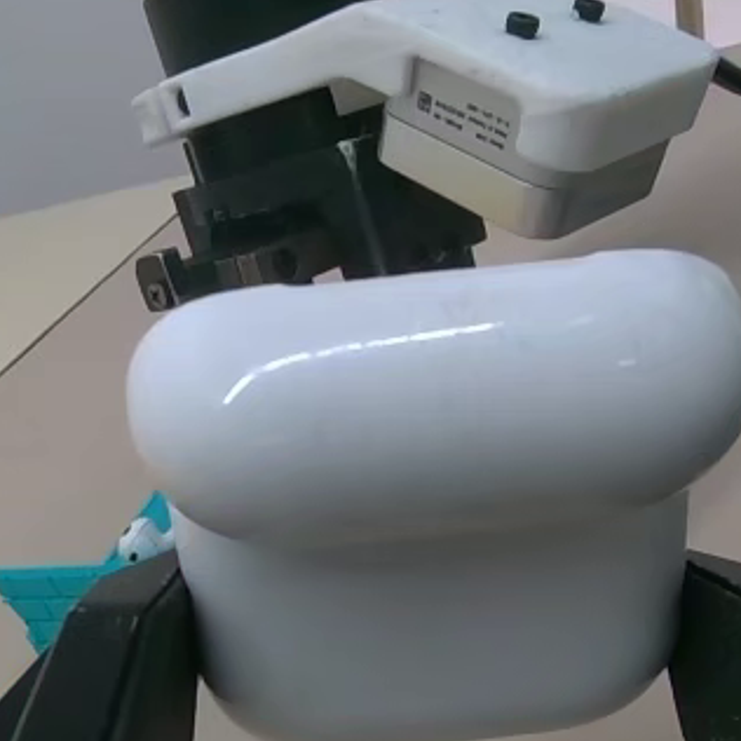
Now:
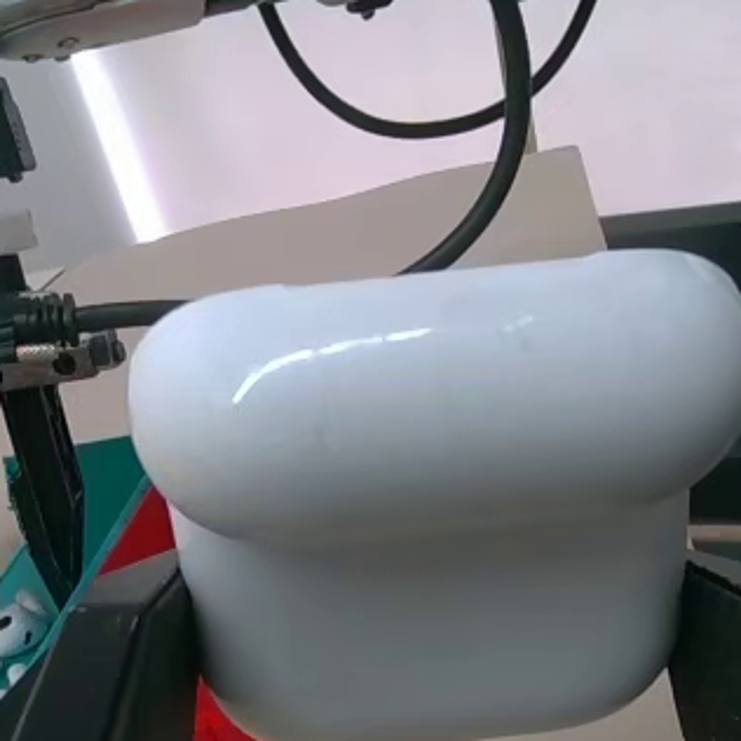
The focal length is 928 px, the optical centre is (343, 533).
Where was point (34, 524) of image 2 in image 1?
hidden
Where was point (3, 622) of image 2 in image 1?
hidden
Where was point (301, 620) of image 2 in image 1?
moved
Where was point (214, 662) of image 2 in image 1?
on the gripper
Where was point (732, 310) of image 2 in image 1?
on the gripper
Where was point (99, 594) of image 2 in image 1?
on the gripper
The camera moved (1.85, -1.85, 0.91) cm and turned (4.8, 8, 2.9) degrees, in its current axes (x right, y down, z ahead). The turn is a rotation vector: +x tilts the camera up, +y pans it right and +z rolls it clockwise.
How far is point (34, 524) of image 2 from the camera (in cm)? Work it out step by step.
In image 1: hidden, so can't triangulate
Estimated depth ≈ 26.2 cm
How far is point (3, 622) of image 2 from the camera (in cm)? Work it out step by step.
In image 1: hidden, so can't triangulate
Estimated depth ≈ 26.7 cm
